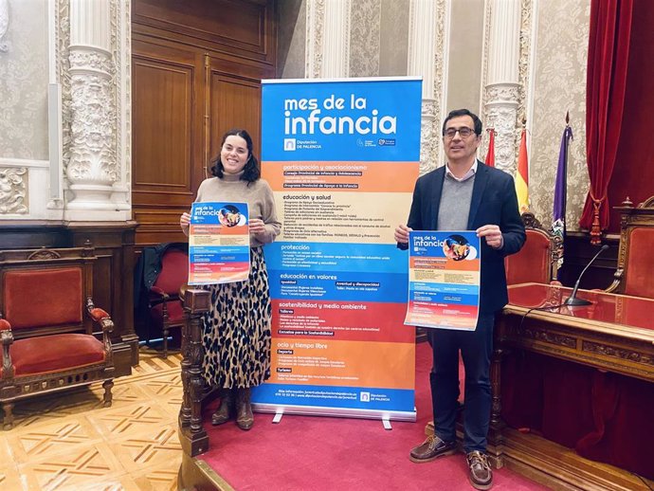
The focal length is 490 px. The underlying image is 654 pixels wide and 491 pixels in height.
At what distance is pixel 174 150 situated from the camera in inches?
196

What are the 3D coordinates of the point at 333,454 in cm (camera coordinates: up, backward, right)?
(-94, -221, 3)

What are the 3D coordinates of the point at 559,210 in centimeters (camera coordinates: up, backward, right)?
(28, -398, 188)

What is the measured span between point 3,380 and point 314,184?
7.07ft

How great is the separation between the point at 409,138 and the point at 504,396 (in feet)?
4.35

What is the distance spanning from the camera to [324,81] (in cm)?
249

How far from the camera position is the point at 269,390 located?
2625 mm

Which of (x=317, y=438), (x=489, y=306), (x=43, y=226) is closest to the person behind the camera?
(x=489, y=306)

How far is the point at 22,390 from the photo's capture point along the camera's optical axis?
2945 millimetres

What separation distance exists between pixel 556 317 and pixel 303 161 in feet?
4.57

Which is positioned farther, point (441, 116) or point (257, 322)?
point (441, 116)

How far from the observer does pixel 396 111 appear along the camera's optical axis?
246 cm

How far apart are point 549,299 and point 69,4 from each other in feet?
12.4

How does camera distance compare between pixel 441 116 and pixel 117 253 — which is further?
pixel 441 116

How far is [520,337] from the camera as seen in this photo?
2143mm

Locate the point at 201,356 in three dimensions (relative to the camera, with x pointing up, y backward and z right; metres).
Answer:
(-0.49, -2.19, -0.56)

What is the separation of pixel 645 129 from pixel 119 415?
4.22 metres

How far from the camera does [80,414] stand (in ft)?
10.1

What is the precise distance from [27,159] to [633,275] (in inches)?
170

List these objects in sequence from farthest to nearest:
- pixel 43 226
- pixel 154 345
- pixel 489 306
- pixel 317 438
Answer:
1. pixel 154 345
2. pixel 43 226
3. pixel 317 438
4. pixel 489 306

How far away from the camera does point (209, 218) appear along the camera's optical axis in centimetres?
221

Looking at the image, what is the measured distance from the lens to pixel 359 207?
8.27 feet

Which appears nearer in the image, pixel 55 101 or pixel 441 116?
pixel 55 101
